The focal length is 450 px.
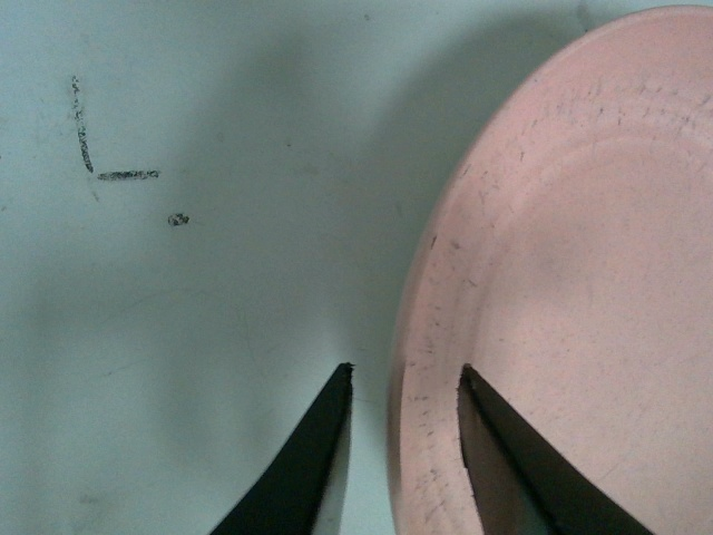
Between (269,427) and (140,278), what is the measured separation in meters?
0.06

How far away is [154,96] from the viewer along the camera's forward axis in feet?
0.43

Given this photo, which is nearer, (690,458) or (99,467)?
(99,467)

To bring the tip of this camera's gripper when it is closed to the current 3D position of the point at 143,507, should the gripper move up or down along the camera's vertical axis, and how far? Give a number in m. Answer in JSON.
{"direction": "down", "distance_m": 0.047}

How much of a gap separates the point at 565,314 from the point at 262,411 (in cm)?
10.5

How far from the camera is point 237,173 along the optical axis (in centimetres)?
13.8

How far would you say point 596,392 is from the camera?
0.15 m

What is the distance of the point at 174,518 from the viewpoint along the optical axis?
13.2 cm

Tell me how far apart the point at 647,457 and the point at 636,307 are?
0.06m

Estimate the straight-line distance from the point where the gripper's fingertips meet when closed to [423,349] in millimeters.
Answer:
24

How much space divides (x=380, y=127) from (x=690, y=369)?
0.14m

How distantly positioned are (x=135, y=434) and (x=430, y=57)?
0.505 feet

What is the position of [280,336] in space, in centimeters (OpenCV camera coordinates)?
(-2.4, 2.0, 14.0)

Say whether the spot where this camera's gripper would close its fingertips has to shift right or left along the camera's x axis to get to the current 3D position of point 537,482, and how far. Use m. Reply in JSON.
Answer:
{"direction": "right", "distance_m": 0.018}

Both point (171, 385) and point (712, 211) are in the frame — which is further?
point (712, 211)

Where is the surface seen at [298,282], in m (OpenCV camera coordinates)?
(-0.019, 0.003, 0.142)

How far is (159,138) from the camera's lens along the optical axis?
0.13 m

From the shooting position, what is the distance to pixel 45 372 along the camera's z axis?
0.12m

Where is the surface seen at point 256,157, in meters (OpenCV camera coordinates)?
(-0.031, -0.036, 0.139)

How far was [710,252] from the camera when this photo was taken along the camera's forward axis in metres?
0.17

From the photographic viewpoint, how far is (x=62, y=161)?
12.5cm

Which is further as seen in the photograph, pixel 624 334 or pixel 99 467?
pixel 624 334

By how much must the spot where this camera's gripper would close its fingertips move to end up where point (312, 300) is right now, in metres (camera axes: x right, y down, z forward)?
(-0.023, -0.013, 0.041)

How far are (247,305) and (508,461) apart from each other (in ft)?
0.30

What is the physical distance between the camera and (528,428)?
0.08 metres
